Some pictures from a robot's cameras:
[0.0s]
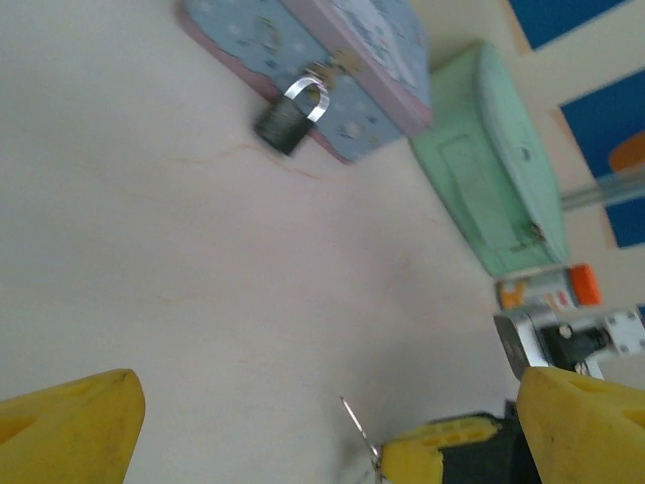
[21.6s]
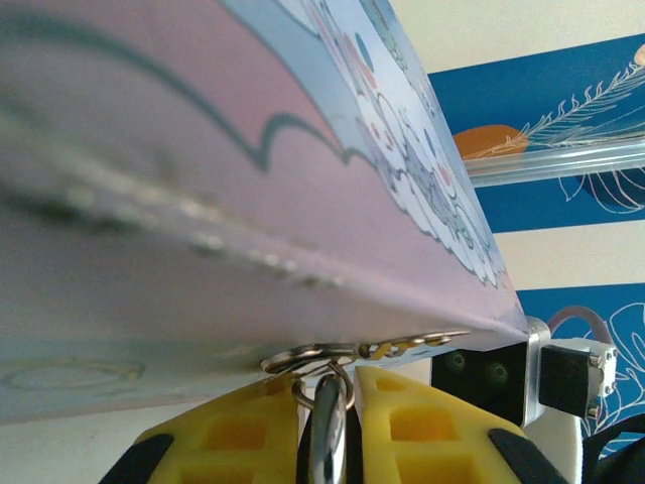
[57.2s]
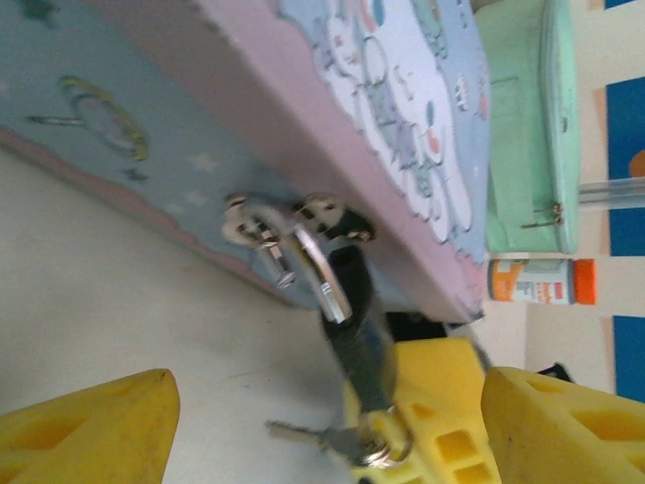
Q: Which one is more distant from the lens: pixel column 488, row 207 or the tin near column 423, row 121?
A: Pixel column 488, row 207.
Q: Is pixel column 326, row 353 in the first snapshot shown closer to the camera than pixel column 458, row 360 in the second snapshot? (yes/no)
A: No.
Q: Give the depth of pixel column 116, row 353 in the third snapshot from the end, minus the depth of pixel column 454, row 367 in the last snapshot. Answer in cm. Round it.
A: 4 cm.
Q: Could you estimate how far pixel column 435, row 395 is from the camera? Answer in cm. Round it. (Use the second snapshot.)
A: 8 cm.
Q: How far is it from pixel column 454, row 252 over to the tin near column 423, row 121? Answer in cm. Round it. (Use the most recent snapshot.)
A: 4 cm.
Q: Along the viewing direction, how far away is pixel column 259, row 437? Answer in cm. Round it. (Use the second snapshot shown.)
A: 7 cm.
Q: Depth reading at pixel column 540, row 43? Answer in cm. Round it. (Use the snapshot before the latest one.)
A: 48 cm.
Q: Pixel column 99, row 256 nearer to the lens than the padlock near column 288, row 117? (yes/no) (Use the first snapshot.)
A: Yes.
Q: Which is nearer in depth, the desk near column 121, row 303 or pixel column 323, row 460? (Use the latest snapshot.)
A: The desk near column 121, row 303.
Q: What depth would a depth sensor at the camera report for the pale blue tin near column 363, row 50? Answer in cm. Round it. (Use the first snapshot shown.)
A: 24 cm.
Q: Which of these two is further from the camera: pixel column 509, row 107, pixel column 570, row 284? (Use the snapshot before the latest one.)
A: Pixel column 570, row 284.
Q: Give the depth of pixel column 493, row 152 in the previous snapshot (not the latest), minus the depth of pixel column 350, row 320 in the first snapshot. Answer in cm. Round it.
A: 43 cm.
